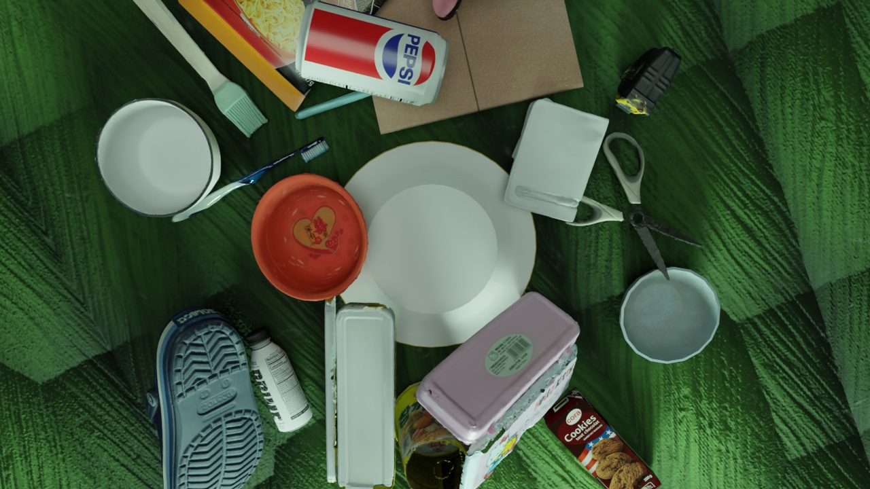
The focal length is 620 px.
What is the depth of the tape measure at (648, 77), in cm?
62.5
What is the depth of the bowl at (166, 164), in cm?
63.3
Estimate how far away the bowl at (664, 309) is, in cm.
68.1
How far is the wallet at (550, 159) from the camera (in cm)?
64.7
